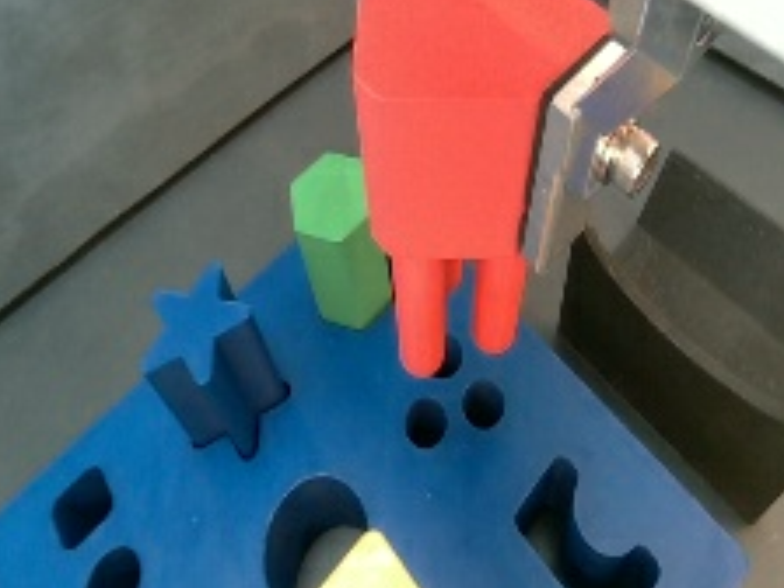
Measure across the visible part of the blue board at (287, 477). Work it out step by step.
True span ≈ 27.2 cm
Opposite edges: (40, 477), (670, 477)
Apparent span = 670 - 40 = 630 px
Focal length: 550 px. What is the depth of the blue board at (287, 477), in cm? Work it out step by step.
Distance = focal length × true span / apparent span = 550 × 27.2 / 630 = 23.7 cm
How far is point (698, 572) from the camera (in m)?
0.21
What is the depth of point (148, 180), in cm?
37.9
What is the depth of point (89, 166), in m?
0.36
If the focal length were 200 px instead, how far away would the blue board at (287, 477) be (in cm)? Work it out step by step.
Distance = focal length × true span / apparent span = 200 × 27.2 / 630 = 8.6 cm
